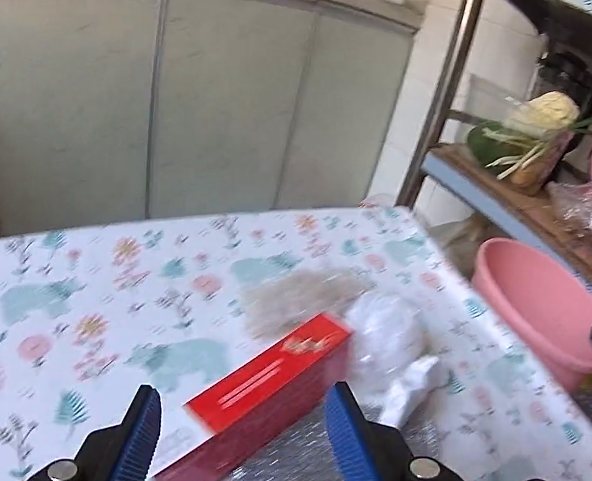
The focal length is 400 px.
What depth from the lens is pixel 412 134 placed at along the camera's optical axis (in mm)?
1225

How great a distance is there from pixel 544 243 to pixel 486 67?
25.94 inches

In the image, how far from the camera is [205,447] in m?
0.158

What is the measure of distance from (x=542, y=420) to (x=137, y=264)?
0.358 metres

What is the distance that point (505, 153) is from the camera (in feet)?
2.011

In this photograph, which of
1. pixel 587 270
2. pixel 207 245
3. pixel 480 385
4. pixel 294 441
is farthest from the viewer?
pixel 587 270

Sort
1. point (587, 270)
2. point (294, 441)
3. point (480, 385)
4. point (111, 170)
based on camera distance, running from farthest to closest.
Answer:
point (111, 170) → point (587, 270) → point (480, 385) → point (294, 441)

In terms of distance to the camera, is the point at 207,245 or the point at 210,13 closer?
the point at 207,245

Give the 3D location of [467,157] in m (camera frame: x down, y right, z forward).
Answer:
(-0.153, 0.306, 0.666)

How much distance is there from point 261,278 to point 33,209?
788mm

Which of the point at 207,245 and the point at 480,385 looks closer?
the point at 480,385

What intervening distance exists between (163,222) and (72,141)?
0.638 meters

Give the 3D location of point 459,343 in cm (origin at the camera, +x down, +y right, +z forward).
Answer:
(8.4, 14.4, 32.5)

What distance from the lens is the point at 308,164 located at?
4.005ft

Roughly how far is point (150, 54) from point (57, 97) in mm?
224

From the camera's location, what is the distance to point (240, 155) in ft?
3.540

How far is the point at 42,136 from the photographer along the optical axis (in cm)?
75.0

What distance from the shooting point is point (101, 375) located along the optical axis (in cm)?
21.3

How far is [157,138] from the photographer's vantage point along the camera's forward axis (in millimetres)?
920

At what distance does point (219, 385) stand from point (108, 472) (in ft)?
0.387

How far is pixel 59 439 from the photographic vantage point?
0.170 metres

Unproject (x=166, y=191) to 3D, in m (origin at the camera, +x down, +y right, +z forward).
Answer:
(-0.133, -0.335, 1.022)

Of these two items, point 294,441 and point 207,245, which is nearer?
point 294,441
